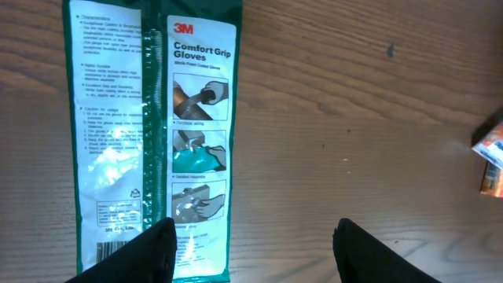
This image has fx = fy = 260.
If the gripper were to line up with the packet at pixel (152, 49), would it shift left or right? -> Left
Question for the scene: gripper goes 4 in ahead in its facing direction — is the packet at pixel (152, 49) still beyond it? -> Yes
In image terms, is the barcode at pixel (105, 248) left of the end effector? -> Yes
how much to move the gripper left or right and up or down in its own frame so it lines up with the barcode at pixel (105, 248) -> Left by 0.128 m / down by 0.109 m
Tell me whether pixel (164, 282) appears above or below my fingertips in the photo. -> Below
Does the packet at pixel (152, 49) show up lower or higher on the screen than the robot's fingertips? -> Higher
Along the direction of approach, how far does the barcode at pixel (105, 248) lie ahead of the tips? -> ~0.087 m
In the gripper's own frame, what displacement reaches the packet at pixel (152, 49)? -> Left by 0.081 m / up by 0.048 m / forward by 0.146 m
